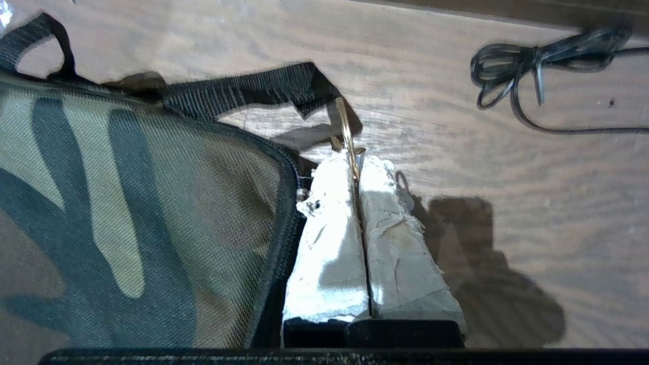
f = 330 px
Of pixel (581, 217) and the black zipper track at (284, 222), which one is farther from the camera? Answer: It's pixel (581, 217).
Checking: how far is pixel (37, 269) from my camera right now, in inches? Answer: Depth: 5.7in.
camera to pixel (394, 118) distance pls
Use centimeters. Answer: The camera is 30.8cm from pixel (394, 118).
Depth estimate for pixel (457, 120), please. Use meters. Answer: Maybe 0.298m.
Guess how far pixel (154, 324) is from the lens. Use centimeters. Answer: It's 13.5cm away.
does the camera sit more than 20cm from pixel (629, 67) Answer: Yes
